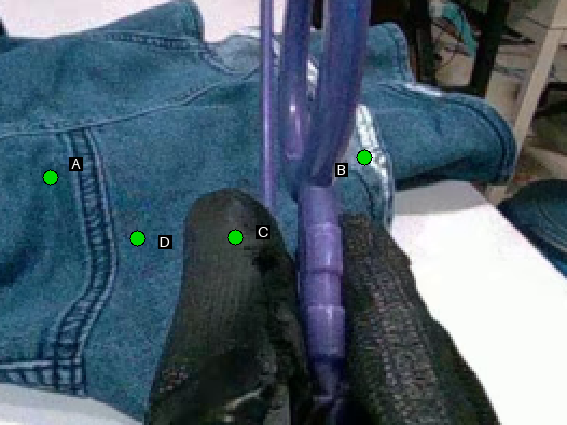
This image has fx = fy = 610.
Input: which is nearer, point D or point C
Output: Point C.
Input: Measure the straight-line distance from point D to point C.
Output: 15.7 cm.
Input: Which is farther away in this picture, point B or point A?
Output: Point B.
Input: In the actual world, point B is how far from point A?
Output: 13.4 cm.
